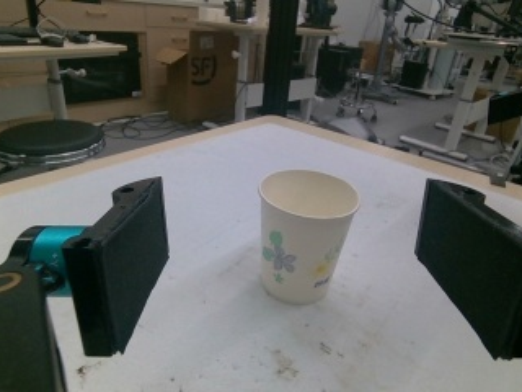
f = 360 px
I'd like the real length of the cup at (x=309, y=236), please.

0.098 m.

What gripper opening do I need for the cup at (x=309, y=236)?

0.056 m.

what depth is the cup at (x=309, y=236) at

0.222 m.

